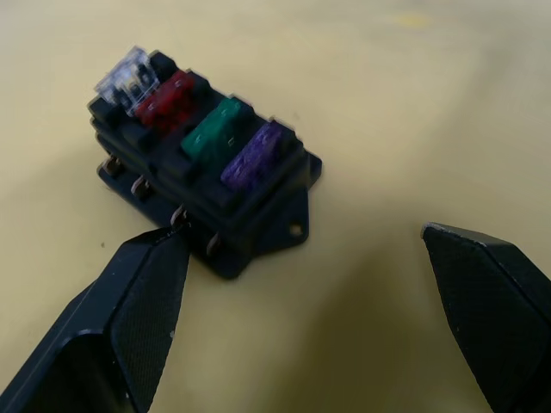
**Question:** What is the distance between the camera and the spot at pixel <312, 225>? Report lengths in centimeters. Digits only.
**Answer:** 11.6

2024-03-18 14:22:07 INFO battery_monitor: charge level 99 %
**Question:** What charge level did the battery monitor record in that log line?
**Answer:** The battery monitor recorded a charge level of 99 %.

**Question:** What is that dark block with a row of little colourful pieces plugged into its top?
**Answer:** A fuse box

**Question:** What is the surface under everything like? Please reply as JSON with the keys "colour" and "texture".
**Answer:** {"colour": "pale yellow", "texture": "smooth"}

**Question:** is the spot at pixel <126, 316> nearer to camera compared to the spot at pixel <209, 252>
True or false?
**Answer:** True

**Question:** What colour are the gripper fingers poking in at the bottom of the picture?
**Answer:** Black

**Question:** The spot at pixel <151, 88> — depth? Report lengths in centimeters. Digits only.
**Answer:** 11.2

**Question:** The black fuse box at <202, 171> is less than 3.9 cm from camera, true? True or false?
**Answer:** False

